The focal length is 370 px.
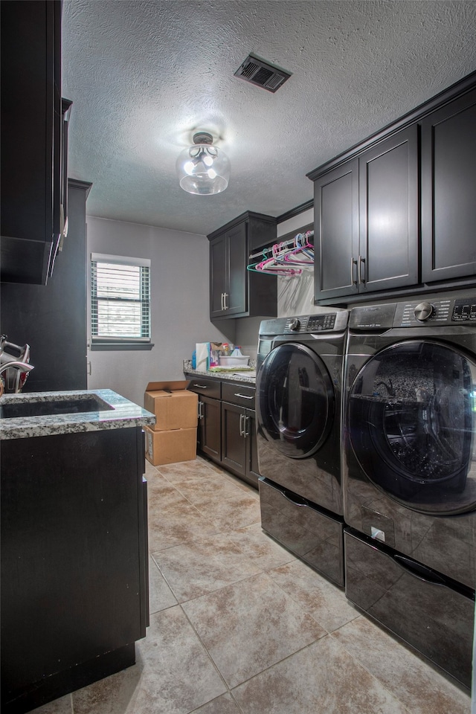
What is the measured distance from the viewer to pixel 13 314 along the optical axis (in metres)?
2.48

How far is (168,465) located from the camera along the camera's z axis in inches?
141

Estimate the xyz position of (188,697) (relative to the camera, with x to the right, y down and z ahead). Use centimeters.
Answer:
(-17, 114, 124)

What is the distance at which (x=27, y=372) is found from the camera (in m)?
1.82

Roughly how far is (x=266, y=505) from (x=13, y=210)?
6.53 feet

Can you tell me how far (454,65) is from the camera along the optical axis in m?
1.66

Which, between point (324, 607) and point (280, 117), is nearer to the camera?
point (324, 607)

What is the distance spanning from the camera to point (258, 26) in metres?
1.48

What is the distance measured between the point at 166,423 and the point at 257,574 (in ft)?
6.35

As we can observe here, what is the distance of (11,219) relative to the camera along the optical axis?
105cm

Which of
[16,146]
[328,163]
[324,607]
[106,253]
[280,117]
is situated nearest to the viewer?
[16,146]

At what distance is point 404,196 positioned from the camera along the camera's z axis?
204 centimetres

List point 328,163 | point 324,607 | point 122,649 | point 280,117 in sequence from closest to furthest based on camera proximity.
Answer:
1. point 122,649
2. point 324,607
3. point 280,117
4. point 328,163

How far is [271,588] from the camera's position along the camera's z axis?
70.7 inches

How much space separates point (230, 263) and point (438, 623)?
3.28 meters

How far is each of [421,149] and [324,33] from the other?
0.80 metres

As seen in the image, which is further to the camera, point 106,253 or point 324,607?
point 106,253

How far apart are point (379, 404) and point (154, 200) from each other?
8.75 ft

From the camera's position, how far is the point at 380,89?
6.01ft

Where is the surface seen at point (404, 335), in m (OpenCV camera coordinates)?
(0.67, -0.09, 1.47)

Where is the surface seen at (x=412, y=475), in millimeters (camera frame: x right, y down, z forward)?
(668, 454, 1406)

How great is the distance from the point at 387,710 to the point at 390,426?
36.4 inches

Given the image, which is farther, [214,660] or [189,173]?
[189,173]
